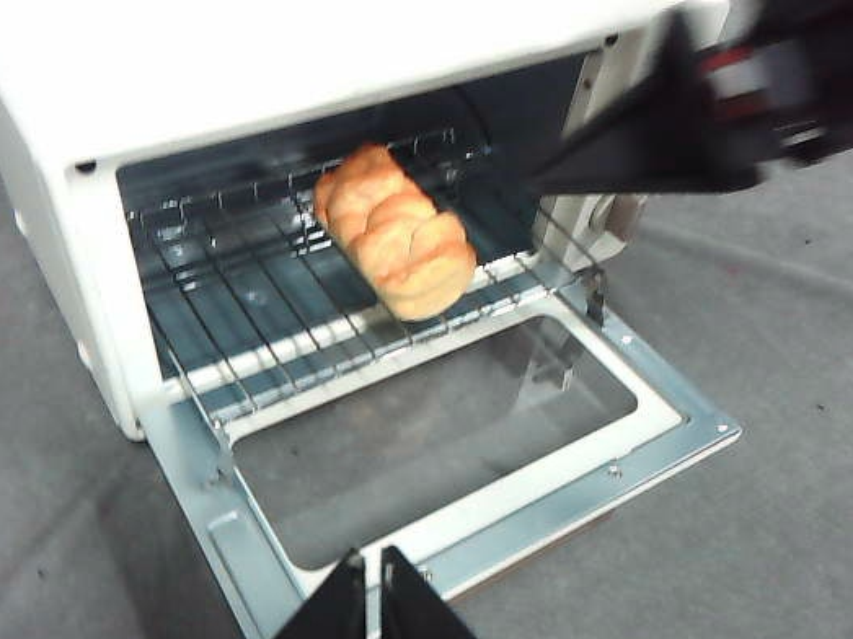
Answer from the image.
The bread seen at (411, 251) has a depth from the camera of 0.407 m.
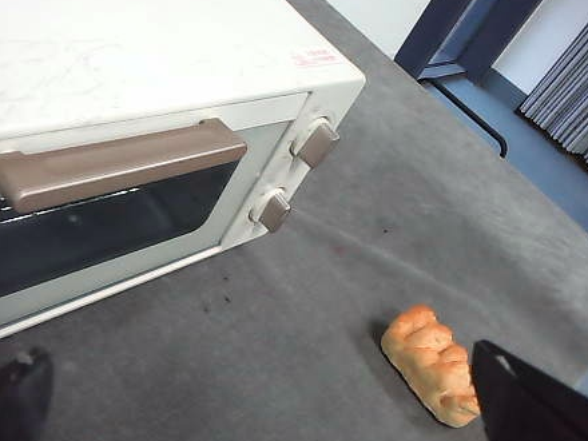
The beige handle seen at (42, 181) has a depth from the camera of 0.252 m.
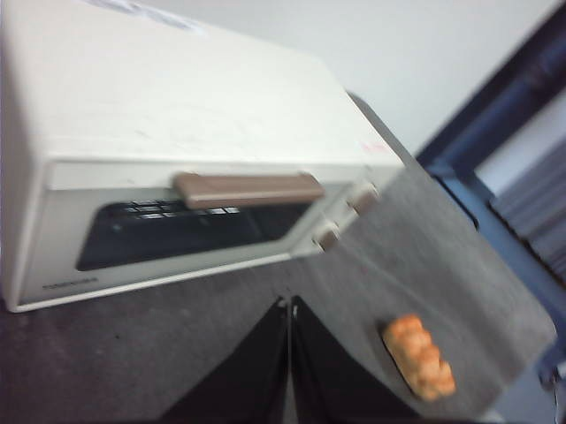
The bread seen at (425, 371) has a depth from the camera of 0.495 m.
